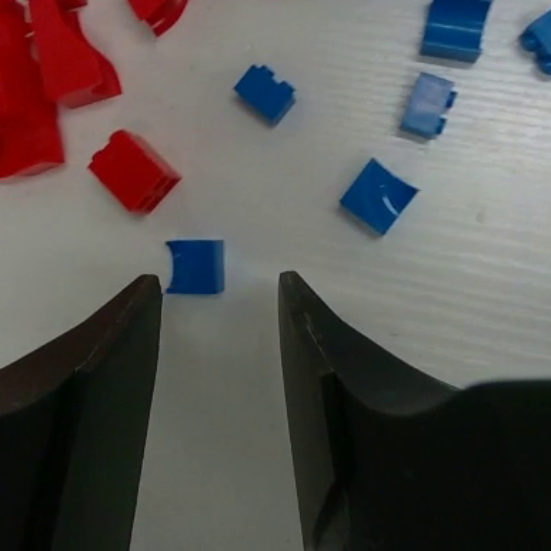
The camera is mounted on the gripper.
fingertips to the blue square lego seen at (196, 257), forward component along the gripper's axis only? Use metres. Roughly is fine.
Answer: about 0.02 metres
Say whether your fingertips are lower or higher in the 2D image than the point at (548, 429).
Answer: higher
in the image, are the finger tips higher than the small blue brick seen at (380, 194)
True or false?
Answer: false
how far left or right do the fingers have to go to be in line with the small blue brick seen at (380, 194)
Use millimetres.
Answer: 45 millimetres right
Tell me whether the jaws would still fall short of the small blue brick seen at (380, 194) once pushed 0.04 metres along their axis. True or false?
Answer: false
